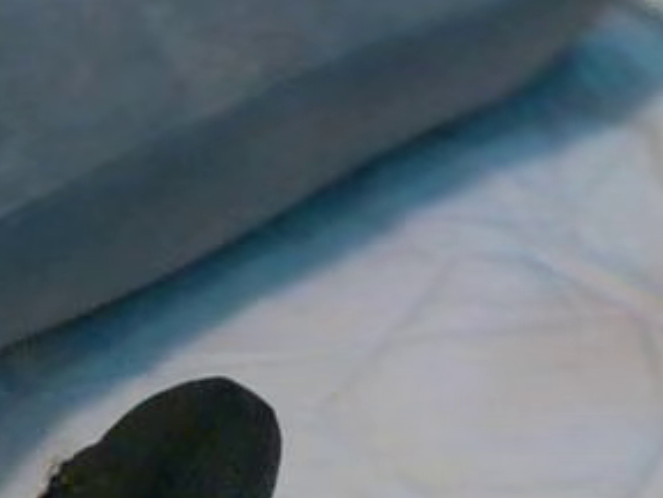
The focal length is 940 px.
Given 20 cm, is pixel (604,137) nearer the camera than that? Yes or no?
no
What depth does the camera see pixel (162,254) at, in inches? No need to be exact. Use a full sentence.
Looking through the camera, pixel (162,254) is about 14 in away.
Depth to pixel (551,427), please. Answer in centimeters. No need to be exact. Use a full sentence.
The distance from the camera to pixel (551,427) is 31 cm.
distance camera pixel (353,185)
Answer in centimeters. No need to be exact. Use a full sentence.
Pixel (353,185) appears at a camera distance of 41 cm.
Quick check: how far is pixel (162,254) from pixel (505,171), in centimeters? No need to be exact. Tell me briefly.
Straight-line distance, pixel (162,254) to pixel (505,171): 15 cm.
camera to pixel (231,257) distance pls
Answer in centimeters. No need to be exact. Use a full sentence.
Measured from the camera, pixel (231,257) is 40 cm away.
